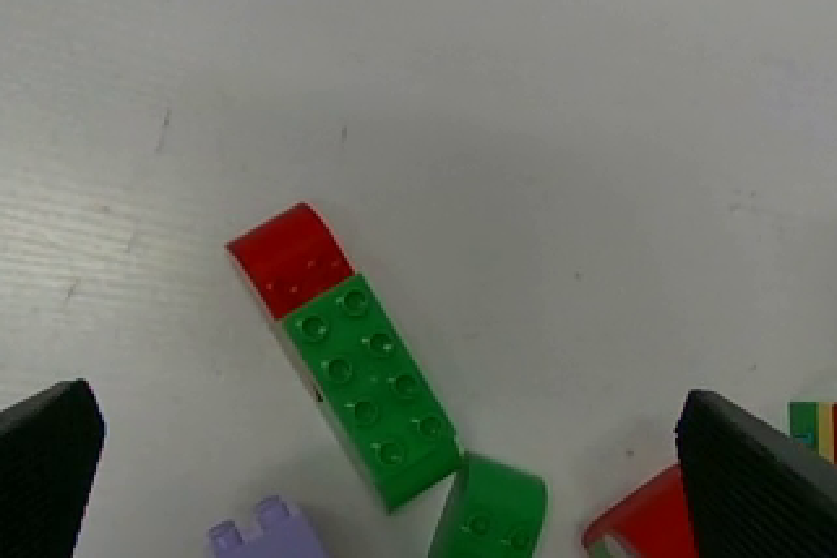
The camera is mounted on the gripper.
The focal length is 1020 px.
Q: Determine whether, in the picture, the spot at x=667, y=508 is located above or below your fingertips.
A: Below
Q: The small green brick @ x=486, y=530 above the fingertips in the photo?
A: No
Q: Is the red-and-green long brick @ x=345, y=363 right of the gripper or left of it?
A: Left
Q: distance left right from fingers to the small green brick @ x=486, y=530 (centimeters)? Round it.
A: Right by 3 cm
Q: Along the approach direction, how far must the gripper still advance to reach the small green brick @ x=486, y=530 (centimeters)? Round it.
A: 8 cm
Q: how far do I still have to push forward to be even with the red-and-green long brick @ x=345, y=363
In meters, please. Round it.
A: 0.11 m
